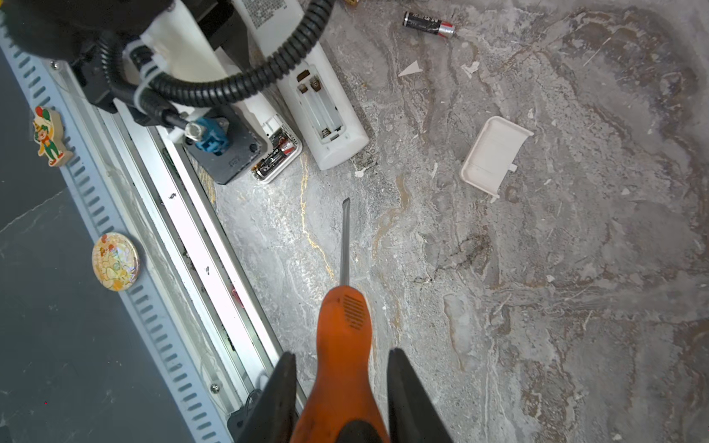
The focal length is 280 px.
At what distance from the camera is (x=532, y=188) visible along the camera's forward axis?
246mm

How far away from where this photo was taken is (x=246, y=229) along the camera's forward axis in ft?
0.893

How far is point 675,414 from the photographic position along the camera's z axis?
0.261 meters

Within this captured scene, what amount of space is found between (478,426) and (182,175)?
0.361 m

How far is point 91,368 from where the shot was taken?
0.307 m

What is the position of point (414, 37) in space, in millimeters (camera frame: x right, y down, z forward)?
(51, -148, 238)

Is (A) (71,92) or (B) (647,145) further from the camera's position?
(A) (71,92)

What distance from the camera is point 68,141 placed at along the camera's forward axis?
0.275 meters

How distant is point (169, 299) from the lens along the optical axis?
288 millimetres

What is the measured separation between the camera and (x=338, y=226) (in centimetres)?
26.5

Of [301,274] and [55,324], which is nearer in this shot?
[301,274]

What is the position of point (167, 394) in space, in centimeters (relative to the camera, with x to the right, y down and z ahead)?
(-20.2, 17.4, 30.3)

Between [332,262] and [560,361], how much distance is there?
215mm

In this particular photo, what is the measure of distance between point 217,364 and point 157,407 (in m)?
0.090

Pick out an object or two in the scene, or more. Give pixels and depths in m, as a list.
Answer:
- orange screwdriver (346, 329): 0.097 m
- counter (566, 285): 0.254 m

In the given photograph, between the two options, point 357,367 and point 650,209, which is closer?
point 357,367

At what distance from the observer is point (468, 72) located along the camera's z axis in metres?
0.238

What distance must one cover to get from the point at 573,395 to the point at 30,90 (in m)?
0.596
